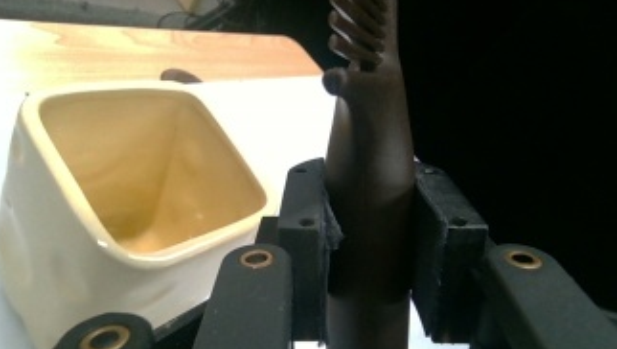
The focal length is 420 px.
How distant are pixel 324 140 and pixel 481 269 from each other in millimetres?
387

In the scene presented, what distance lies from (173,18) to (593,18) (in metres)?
1.527

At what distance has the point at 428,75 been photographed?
1214 mm

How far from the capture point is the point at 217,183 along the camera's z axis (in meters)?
0.208

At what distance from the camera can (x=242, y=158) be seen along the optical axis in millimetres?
192

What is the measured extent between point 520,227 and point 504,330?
3.953 feet

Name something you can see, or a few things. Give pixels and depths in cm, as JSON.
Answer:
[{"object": "empty cup", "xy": [135, 198], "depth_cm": 23.8}, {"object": "comb handle", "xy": [372, 198], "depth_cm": 9.0}]

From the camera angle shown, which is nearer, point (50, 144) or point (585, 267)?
point (50, 144)

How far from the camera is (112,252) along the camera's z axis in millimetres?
131

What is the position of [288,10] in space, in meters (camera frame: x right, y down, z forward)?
(-0.067, -0.553, 1.427)

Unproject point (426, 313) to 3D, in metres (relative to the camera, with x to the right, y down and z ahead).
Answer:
(0.025, 0.030, 0.087)

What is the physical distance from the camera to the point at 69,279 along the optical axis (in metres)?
0.145

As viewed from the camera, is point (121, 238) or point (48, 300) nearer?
point (48, 300)

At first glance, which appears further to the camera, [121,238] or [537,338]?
[121,238]

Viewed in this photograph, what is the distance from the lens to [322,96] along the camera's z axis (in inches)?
20.41

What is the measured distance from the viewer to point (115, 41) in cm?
40.8

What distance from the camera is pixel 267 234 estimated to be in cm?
8.7

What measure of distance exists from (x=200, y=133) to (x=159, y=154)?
0.031 m
